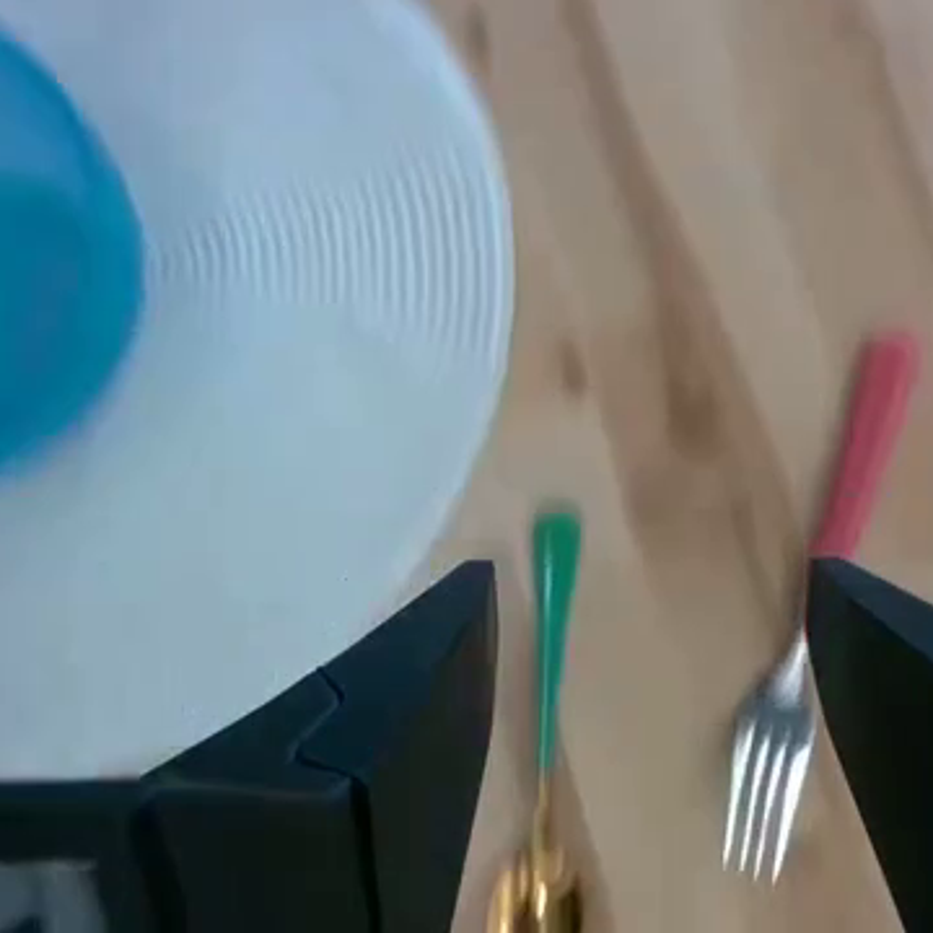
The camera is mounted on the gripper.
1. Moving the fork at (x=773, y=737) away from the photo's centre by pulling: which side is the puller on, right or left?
Right.
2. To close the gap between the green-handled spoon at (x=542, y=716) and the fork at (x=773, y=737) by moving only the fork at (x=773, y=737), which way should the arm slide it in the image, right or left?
Left.
